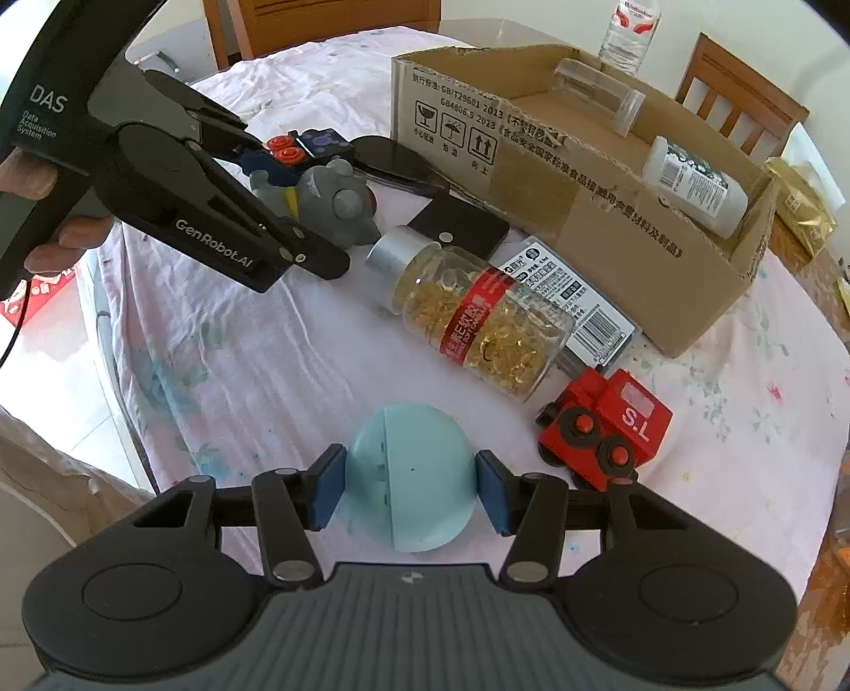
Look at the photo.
Prompt: Could you tell me the width of the light blue ball located at 406,481? (Unit: cm) A rough figure will do.
Response: 5 cm

Prompt: How far back from the lens is the red toy train located at 605,430? (Unit: cm) A rough figure will do.
Response: 15 cm

